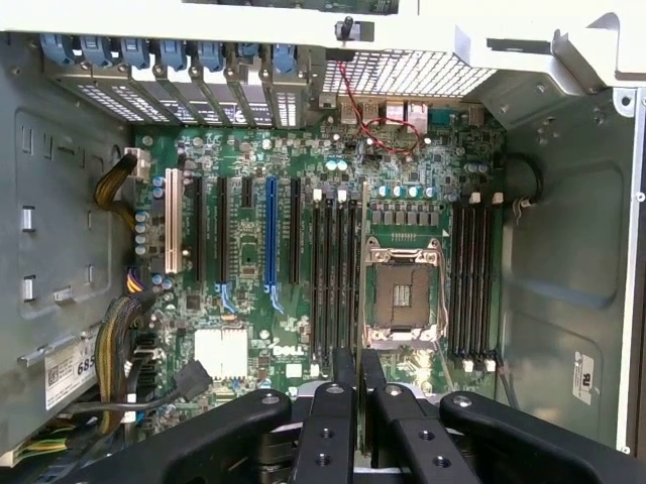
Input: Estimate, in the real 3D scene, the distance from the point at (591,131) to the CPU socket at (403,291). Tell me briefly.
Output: Straight line: 7.3 inches.
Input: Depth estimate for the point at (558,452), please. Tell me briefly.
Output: 3.1 inches or so.
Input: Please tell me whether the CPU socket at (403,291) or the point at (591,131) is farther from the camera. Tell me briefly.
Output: The CPU socket at (403,291) is farther.
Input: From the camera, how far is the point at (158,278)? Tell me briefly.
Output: Approximately 13.3 inches.
